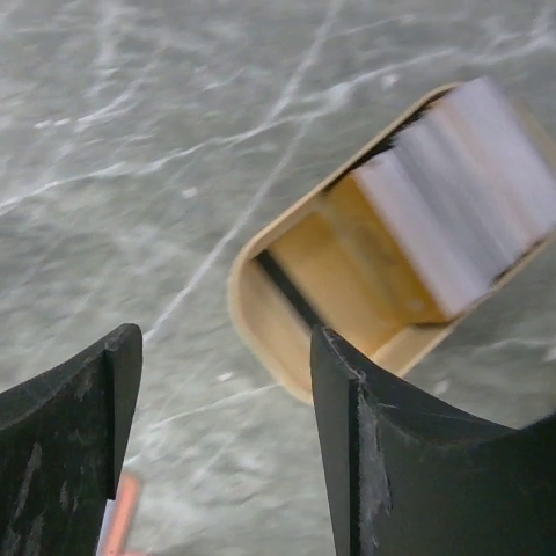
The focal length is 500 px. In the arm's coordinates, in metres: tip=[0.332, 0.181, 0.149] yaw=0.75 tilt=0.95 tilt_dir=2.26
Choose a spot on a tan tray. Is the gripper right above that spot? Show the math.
Tan tray: at (270, 327)
Where the gripper would land: (217, 327)
Offset right in the picture ≈ 0.030 m
Offset up in the picture ≈ 0.000 m
Picture right, in the arm's axes = (cos(yaw), sin(yaw)) = (cos(0.75), sin(0.75)) = (0.732, 0.682)
Picture up, in the arm's axes = (-sin(yaw), cos(yaw)) = (-0.682, 0.732)
Move = offset right × picture right + offset up × picture up = 0.030 × (0.732, 0.682) + 0.000 × (-0.682, 0.732) = (0.022, 0.020) m
New position = tip + move = (0.332, 0.181) + (0.022, 0.020) = (0.354, 0.201) m
Distance to move = √(0.022² + 0.020²) = 0.030 m
Lined up (within 0.02 m)? 0.030 ≥ 0.02, so no
